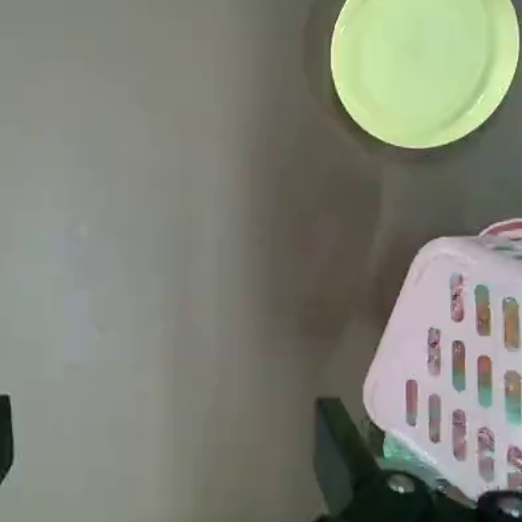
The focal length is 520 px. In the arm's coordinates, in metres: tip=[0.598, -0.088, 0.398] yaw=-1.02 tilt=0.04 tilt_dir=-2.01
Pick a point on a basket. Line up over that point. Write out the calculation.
Basket: pixel (490, 377)
Spot straight below the gripper: (184, 226)
Error right in the picture ≈ 0.188 m
Error up in the picture ≈ -0.058 m
Picture right, in the arm's axes = (cos(yaw), sin(yaw)) = (cos(-1.02), sin(-1.02)) = (0.523, -0.852)
Picture up, in the arm's axes = (-sin(yaw), cos(yaw)) = (0.852, 0.523)
Move = error right × picture right + error up × picture up = 0.188 × (0.523, -0.852) + (-0.058) × (0.852, 0.523) = (0.049, -0.191) m
Target = tip + move = (0.598, -0.088) + (0.049, -0.191) = (0.647, -0.279) m
Distance to move = √(0.049² + (-0.191)²) = 0.197 m
Already lined up (within 0.02 m)? 0.197 ≥ 0.02, so no
